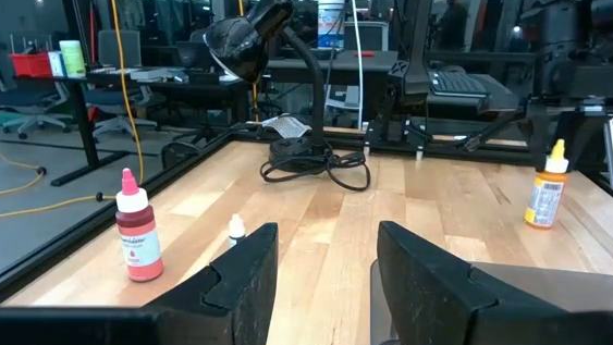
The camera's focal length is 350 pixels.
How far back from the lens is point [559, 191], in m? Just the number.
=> 0.457
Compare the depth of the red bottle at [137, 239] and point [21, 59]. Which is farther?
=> point [21, 59]
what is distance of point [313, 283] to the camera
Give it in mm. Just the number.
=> 368
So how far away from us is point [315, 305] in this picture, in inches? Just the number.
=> 13.4
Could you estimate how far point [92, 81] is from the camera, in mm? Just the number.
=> 2129
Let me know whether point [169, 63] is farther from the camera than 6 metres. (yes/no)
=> no
